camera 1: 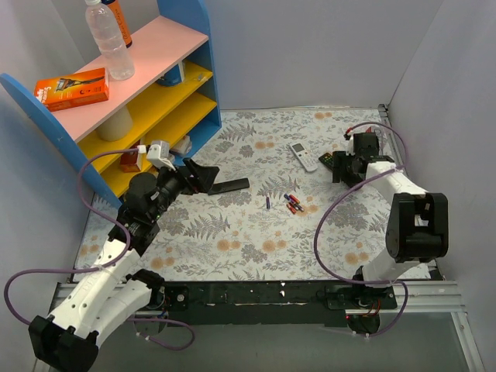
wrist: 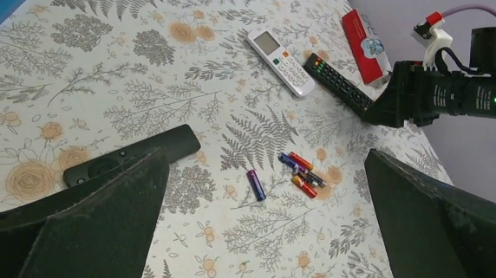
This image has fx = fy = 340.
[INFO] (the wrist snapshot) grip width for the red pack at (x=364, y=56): 6.5 centimeters
